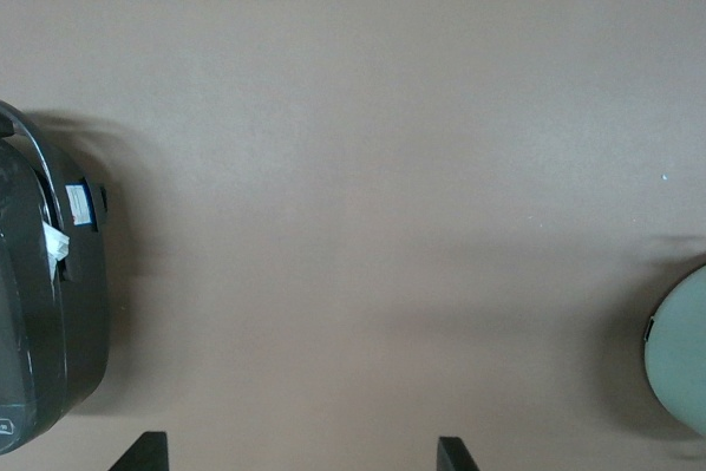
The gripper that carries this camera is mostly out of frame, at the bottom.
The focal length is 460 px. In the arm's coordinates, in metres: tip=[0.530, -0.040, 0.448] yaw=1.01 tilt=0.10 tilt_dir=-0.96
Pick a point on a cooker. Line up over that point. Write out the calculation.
Cooker: at (15, 319)
Spot straight below the gripper: (337, 272)
Offset right in the image ≈ -0.303 m
Offset up in the image ≈ -0.011 m
Image right, in the arm's axes = (cos(yaw), sin(yaw)) = (cos(1.01), sin(1.01)) = (0.532, 0.847)
Image up, in the arm's axes = (-sin(yaw), cos(yaw)) = (-0.847, 0.532)
Move = offset right × image right + offset up × image up = -0.303 × (0.532, 0.847) + (-0.011) × (-0.847, 0.532) = (-0.152, -0.262) m
Goal = tip + move = (0.530, -0.040) + (-0.152, -0.262) = (0.378, -0.302) m
Length of the move = √((-0.152)² + (-0.262)²) = 0.303 m
Lined up before the move (within 0.02 m)? 0.303 ≥ 0.02, so no
